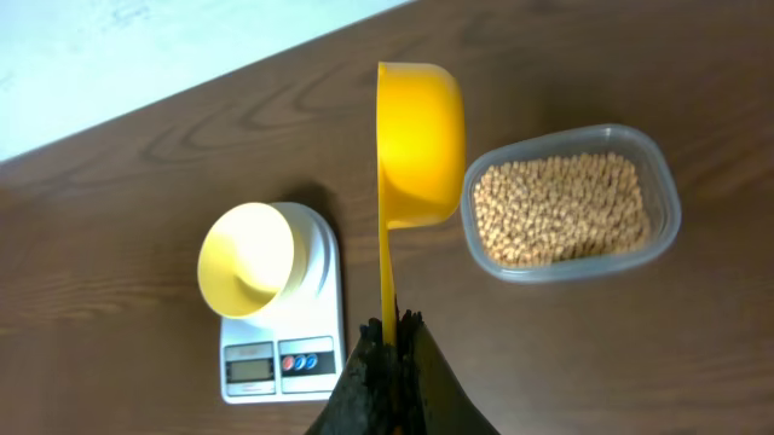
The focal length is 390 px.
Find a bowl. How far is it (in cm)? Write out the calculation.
Position in the image: (598, 139)
Opposite edges: (555, 133), (584, 277)
Span in pixels = √((584 − 555)² + (277 − 133)²) = 147 px
True span ≈ 12.3 cm
Distance from the camera = focal length × true span / span in pixels = 390 × 12.3 / 147 = 32.6 cm
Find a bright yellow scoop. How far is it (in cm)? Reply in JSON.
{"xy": [420, 120], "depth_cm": 10.7}
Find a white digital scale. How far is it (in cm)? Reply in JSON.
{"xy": [283, 354], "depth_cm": 42.4}
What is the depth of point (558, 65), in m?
0.433
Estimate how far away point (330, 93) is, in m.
0.535
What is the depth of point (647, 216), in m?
0.322
